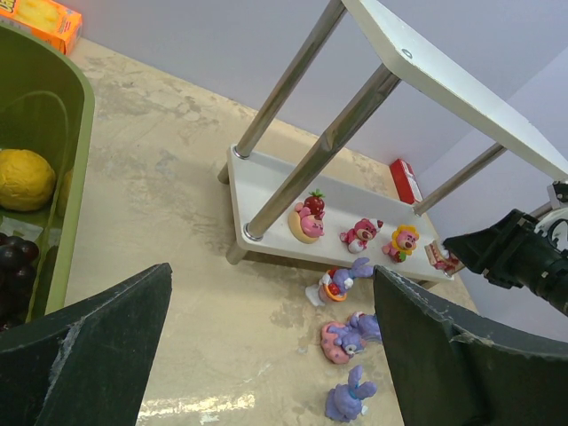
vector from the fingertips to the small purple long-eared plastic bunny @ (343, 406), camera axes (x right, y down, z forward), in mm? (74, 208, 272)
What is the 3D position of the lemon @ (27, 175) relative to the camera, given as x, y, z in mm with axes x right, y down, z forward? (-254, -39, 331)
